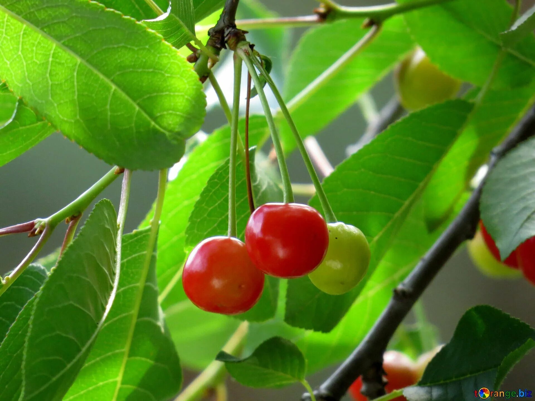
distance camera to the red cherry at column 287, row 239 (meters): 0.179
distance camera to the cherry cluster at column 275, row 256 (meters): 0.180
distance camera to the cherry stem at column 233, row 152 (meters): 0.193
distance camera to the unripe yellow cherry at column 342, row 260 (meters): 0.190
